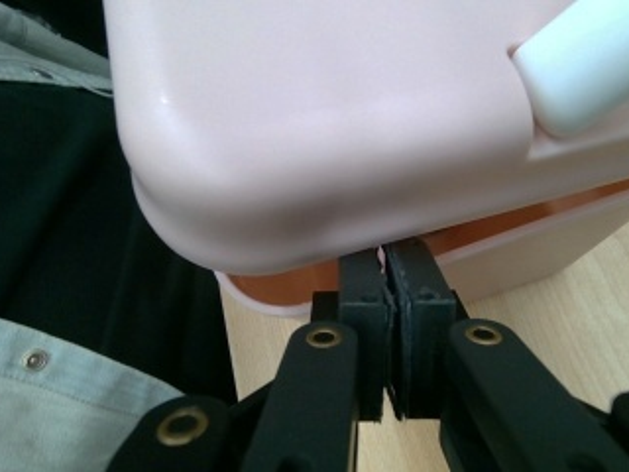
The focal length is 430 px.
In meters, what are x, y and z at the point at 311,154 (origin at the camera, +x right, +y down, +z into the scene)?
(0.000, -0.013, 0.068)

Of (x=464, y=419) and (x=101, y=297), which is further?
(x=101, y=297)

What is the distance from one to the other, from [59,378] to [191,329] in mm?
70

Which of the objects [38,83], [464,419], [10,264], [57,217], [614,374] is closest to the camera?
[464,419]

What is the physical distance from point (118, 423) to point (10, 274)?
3.65 inches

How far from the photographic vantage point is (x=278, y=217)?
72mm

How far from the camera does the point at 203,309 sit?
26.9 centimetres

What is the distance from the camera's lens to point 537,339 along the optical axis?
21.3cm

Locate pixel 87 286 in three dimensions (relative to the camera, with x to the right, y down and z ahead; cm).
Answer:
(-12.2, 2.7, 23.9)

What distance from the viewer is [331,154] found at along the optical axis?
2.71 inches

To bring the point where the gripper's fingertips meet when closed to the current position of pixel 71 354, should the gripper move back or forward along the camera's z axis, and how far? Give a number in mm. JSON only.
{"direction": "forward", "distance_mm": 107}

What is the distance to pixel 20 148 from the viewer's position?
0.255m

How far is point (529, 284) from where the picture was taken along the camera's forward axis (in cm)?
22.3

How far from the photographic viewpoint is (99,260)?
247 millimetres

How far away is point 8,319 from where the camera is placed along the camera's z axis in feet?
0.714

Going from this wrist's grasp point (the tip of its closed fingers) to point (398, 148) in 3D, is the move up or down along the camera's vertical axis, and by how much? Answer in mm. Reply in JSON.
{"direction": "up", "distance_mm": 21}

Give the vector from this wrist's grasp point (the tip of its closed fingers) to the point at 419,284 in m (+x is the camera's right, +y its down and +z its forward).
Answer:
(0.003, 0.003, -0.033)

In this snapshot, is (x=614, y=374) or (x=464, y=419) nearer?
(x=464, y=419)

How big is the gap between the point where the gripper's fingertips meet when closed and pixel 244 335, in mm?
163

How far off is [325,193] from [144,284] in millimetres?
208

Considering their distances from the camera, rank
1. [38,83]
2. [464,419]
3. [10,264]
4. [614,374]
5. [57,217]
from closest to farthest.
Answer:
1. [464,419]
2. [614,374]
3. [10,264]
4. [57,217]
5. [38,83]

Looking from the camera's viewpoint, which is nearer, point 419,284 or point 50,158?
point 419,284

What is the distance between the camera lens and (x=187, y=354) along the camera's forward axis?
257 mm

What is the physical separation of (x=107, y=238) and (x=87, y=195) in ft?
0.097

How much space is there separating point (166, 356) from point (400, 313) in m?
0.205

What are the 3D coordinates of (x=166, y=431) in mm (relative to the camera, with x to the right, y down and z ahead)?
(-19, 25, 56)
